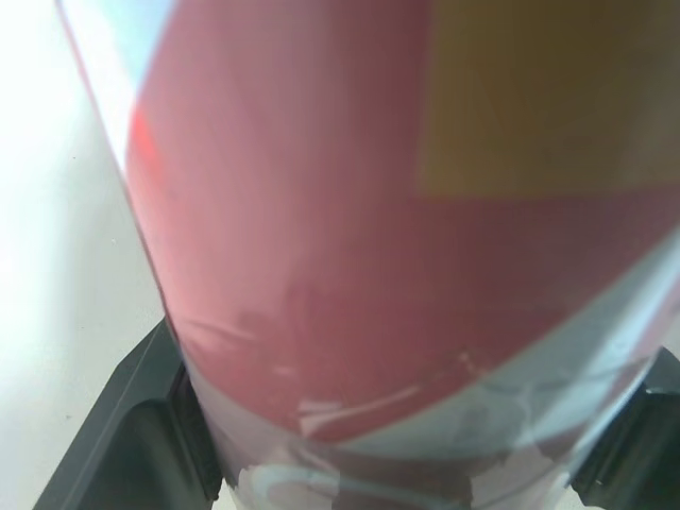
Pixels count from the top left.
Question: I need to know if the spot at (x=52, y=222) is closer than 10 inches to the camera. Reply YES or NO.
Answer: YES

Question: Determine the additional camera distance of the spot at (x=2, y=209) over the spot at (x=330, y=421). Report lengths in inches. No need to be exact.
Answer: 4 inches, approximately.

Question: How far is the spot at (x=466, y=298) from me, looking through this camera in inches? No need to be exact.
Answer: Close to 2 inches.

Question: What distance is the spot at (x=17, y=234) from the camera at in inches? No need to be exact.
Answer: Roughly 6 inches from the viewpoint.

Question: Is it the case that the spot at (x=61, y=221) lies farther from the camera than the spot at (x=528, y=33)? Reply YES or NO.
Answer: YES

